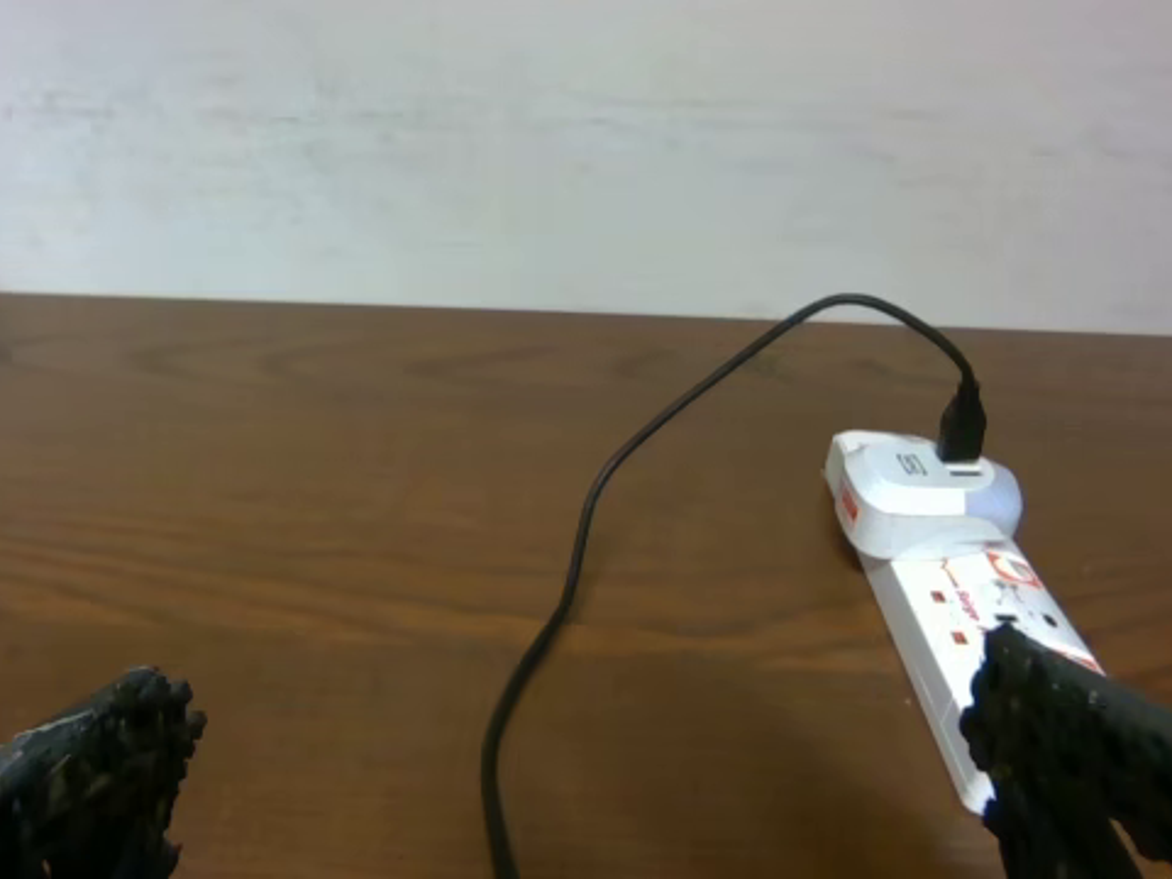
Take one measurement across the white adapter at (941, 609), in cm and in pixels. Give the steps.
Actual size ≈ 6.7 cm
Edges: (890, 632), (1033, 569)
Size in pixels = √((1033 − 890)² + (632 − 569)²) = 156 px
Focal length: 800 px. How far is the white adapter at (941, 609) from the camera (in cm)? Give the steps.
Distance from the camera = focal length × actual size / size in pixels = 800 × 6.7 / 156 = 34.4 cm
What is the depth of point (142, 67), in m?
0.554
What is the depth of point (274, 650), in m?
0.320
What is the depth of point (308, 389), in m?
0.511
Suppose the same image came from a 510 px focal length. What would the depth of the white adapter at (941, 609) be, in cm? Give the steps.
Distance from the camera = focal length × actual size / size in pixels = 510 × 6.7 / 156 = 21.9 cm
